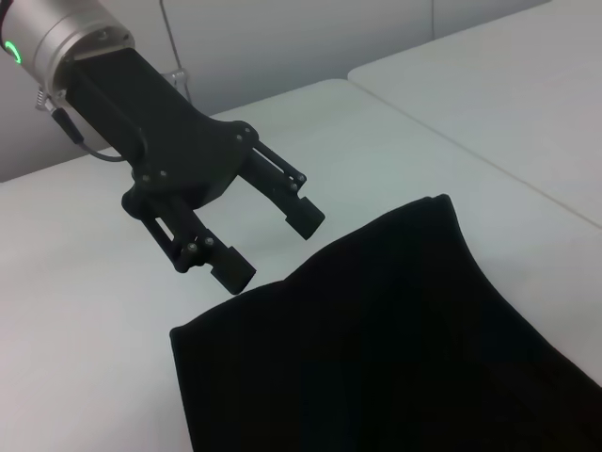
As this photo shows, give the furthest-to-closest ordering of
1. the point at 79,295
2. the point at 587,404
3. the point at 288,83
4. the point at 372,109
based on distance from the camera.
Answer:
the point at 288,83 > the point at 372,109 > the point at 79,295 > the point at 587,404

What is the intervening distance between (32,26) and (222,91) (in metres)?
0.53

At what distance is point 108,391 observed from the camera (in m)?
0.40

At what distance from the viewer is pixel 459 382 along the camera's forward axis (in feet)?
1.17

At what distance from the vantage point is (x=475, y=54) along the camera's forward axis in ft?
2.55

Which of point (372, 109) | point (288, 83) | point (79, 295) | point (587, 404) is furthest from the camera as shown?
point (288, 83)

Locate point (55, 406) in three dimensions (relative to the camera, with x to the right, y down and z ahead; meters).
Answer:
(-0.171, 0.122, 0.392)

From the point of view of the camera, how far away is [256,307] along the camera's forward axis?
42.2 centimetres

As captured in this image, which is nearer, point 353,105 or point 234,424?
point 234,424

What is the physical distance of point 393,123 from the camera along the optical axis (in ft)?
2.14

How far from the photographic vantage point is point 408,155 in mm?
591

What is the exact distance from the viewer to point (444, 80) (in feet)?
2.38

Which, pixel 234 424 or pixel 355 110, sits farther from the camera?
pixel 355 110

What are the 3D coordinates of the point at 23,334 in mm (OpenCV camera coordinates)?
(-226, 86, 460)

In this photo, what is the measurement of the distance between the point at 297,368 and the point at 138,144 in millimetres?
176

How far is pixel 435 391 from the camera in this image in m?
0.35

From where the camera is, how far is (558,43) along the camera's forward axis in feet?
2.50

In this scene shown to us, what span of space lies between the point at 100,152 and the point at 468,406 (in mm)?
559

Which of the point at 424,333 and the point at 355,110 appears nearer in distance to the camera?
the point at 424,333

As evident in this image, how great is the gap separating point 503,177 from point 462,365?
0.23m

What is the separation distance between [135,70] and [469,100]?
0.45 meters

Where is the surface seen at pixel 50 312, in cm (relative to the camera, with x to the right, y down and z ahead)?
(-21.2, 7.0, 47.6)

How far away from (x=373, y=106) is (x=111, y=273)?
371mm
